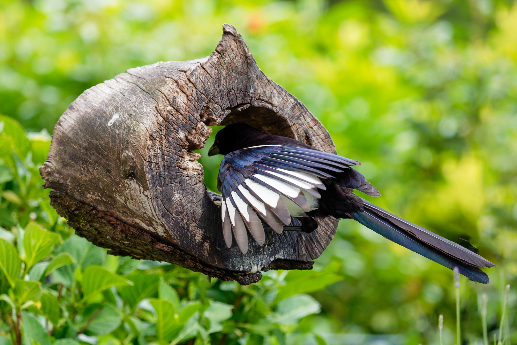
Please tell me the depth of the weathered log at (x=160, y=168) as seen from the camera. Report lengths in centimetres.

About 77 cm from the camera.

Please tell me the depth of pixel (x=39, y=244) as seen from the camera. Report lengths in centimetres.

About 89 cm from the camera.

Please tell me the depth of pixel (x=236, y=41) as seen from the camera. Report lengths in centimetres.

About 85 cm from the camera.

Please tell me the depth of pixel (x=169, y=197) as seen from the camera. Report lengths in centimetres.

About 78 cm from the camera.

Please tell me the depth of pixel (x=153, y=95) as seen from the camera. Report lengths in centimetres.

About 80 cm from the camera.

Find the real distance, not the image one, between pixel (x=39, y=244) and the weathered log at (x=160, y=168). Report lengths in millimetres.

Best guess: 267 mm.

